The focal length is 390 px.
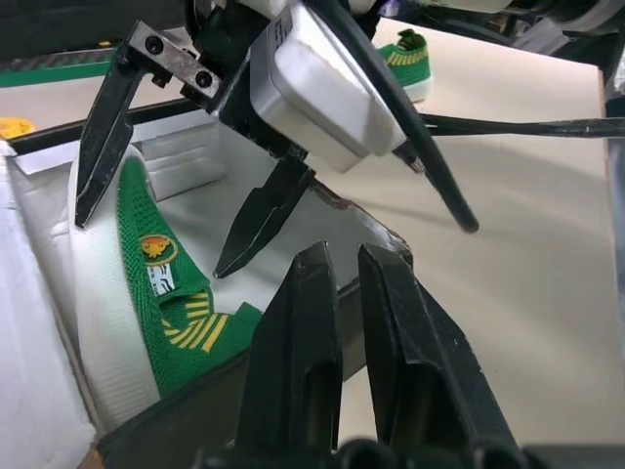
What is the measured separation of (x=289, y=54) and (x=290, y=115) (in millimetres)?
15

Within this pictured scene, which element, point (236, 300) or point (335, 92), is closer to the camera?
point (335, 92)

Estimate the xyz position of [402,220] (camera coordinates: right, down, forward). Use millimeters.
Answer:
(64, -11, 273)

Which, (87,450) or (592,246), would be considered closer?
(87,450)

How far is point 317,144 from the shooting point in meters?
0.106

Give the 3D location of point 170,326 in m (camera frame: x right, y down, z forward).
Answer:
(-0.064, 0.042, 0.175)

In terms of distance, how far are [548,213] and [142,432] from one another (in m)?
0.306

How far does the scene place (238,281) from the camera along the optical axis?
0.710ft

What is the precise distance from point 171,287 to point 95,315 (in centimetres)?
5.0

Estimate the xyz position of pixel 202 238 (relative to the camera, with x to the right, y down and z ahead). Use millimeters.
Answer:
(-67, 2, 237)

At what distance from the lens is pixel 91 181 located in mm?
153

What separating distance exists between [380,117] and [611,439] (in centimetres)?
19.0

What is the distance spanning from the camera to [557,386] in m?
0.193

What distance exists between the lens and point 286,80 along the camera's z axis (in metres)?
0.092

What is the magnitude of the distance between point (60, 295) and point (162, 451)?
0.081 meters

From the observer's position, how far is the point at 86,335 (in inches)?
5.21

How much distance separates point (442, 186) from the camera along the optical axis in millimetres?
113

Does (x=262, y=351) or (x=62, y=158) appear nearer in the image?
(x=262, y=351)

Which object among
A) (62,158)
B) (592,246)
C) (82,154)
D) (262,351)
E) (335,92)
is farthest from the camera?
(592,246)

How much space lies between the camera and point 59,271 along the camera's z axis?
161 mm

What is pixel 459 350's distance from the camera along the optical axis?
0.064m

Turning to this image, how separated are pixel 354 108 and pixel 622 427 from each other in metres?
0.202

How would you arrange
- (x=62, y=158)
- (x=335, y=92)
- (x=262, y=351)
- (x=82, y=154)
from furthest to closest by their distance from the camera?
(x=62, y=158) > (x=82, y=154) > (x=335, y=92) > (x=262, y=351)
